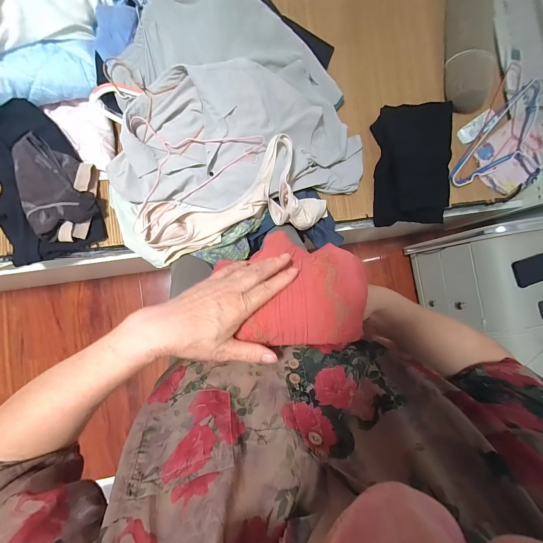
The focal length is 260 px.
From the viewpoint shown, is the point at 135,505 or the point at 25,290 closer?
the point at 135,505

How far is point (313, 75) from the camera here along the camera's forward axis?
0.74m

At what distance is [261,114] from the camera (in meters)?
0.65

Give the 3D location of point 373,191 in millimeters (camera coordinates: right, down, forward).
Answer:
(294, -231, 757)

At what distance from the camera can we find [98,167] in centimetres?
66.0

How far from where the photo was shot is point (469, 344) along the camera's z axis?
0.33 meters

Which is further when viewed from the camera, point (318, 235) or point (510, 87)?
point (510, 87)

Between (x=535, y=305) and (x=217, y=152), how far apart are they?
0.97 m

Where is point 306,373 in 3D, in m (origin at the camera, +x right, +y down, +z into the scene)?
(0.040, 0.114, 0.294)

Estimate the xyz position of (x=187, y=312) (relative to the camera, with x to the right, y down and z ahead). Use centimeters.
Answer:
(-8.4, 4.2, 26.3)

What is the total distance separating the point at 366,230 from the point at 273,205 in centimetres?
66.9

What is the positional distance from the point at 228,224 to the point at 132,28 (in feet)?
1.59

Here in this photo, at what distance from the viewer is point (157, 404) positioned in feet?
0.93

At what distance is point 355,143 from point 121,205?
657mm

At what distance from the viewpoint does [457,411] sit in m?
0.23

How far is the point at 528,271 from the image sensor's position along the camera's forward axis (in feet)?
3.04

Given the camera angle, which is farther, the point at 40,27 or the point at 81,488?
the point at 40,27

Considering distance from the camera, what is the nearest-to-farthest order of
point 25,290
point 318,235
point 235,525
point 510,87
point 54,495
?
point 235,525
point 54,495
point 318,235
point 510,87
point 25,290

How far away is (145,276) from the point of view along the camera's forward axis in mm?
1024

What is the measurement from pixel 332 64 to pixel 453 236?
720mm

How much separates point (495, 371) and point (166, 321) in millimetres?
371

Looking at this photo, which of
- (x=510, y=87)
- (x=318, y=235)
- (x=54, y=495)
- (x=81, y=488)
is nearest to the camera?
(x=54, y=495)

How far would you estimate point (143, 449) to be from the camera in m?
0.24
